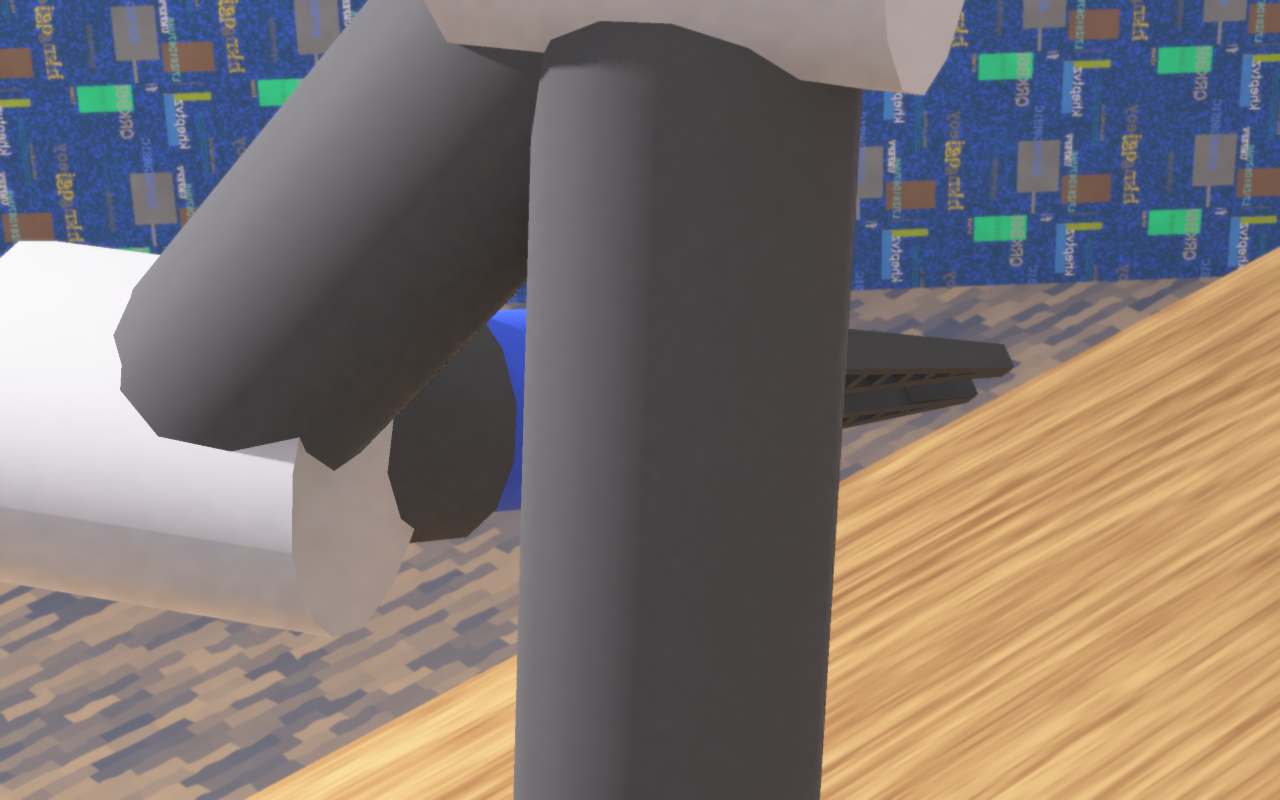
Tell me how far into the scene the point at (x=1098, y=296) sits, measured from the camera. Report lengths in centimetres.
342.3

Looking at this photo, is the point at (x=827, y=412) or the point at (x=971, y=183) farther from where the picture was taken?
point at (x=971, y=183)

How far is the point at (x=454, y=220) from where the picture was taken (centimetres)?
59.1

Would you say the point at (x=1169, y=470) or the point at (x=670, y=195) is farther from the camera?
point at (x=1169, y=470)

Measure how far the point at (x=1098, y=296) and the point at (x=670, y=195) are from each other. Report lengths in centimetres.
292.2

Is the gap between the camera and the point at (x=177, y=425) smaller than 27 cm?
no

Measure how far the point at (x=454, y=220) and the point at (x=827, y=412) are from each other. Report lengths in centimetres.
8.1

